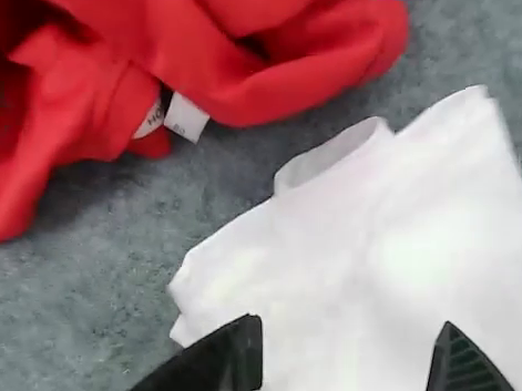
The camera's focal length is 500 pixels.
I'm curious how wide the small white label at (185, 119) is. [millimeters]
Maybe 14 mm.
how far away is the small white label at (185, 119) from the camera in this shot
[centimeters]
Its depth is about 18.0 cm.
